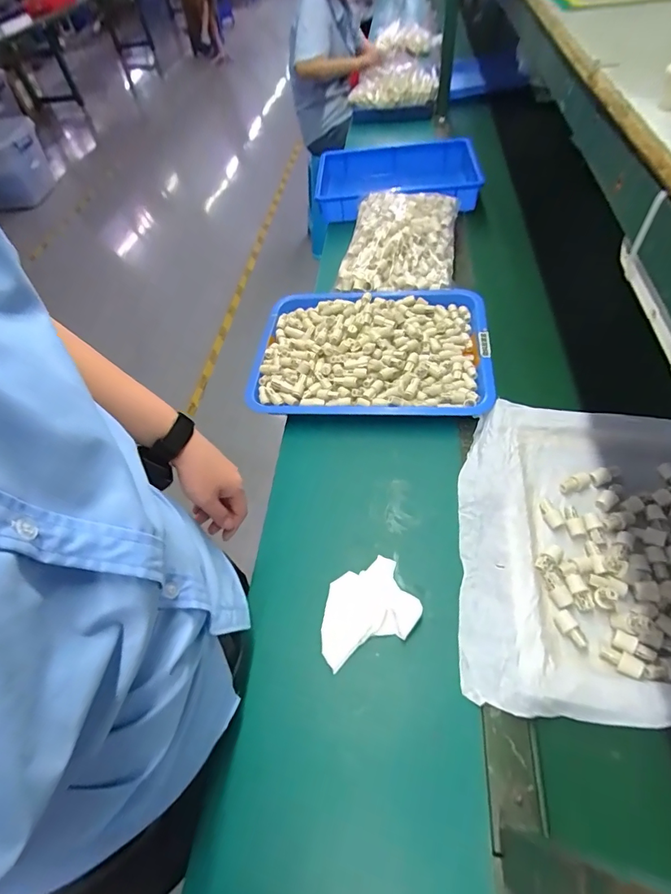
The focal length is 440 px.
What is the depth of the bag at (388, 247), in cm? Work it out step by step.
Endpoints: (341, 261), (454, 261)
Physical span: about 25.5 cm
Span in the image = 454 - 341 = 113 px
Distance = focal length * physical span / span in the image = 440 * 25.5 / 113 = 99.3 cm
